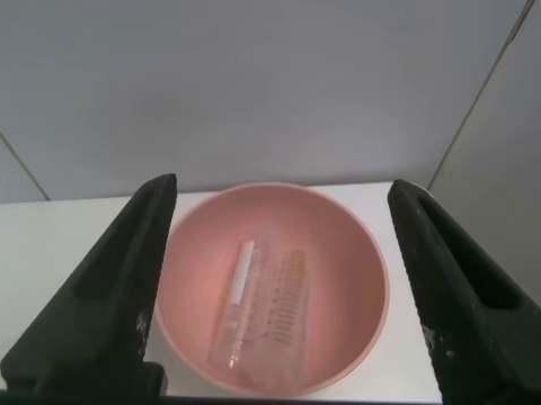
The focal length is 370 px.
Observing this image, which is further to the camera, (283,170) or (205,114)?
(283,170)

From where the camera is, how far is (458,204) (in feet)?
1.38

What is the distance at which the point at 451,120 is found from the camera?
1.066 feet

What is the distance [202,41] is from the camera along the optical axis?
0.806 feet

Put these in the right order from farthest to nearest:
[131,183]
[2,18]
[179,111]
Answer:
1. [131,183]
2. [179,111]
3. [2,18]

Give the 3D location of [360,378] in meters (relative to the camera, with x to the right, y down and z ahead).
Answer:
(0.064, 0.127, 0.265)

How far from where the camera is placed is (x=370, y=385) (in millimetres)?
262

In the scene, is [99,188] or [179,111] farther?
[99,188]

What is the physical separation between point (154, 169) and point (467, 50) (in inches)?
10.61

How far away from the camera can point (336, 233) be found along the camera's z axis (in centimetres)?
27.1

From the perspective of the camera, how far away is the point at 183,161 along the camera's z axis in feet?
1.09

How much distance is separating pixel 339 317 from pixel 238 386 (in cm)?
8.5

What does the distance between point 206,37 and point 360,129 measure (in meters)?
0.15

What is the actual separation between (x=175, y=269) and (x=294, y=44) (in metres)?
0.17

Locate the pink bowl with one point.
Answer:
[345, 259]

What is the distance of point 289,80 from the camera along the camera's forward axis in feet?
0.91

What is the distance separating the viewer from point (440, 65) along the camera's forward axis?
281 millimetres

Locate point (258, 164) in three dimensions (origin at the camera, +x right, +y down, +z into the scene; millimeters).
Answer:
(-12, -35, 345)
